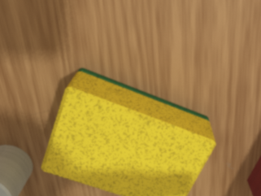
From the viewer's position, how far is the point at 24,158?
9.44 inches

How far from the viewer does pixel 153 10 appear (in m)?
0.20

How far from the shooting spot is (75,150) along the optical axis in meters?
0.20

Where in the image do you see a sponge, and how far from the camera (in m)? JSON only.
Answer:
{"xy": [128, 141], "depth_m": 0.195}

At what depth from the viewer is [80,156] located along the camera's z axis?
201 mm

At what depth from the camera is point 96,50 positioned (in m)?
0.21
